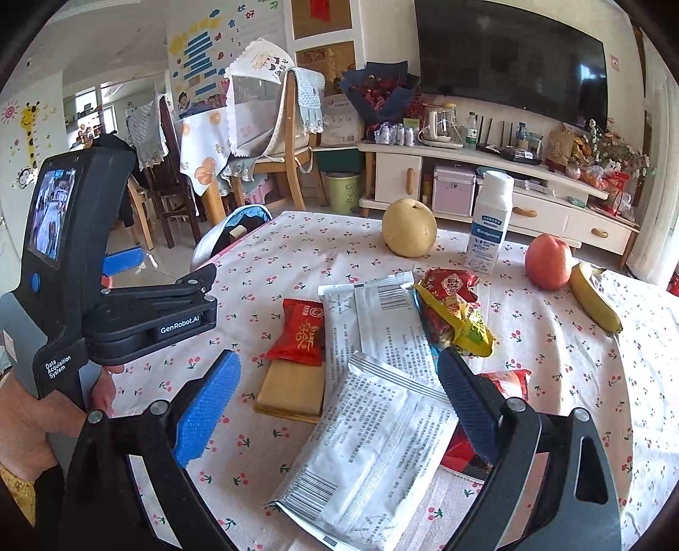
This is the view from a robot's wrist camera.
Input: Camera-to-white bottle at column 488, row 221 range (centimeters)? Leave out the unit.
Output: 28.7
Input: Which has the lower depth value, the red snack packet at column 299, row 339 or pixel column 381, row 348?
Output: pixel column 381, row 348
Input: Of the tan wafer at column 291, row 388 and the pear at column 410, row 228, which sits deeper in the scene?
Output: pear
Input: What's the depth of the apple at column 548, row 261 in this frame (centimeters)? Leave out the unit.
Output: 26.5
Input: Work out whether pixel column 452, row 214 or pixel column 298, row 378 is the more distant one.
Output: pixel column 452, row 214
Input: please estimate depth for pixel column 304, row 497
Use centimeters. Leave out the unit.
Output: 11.8
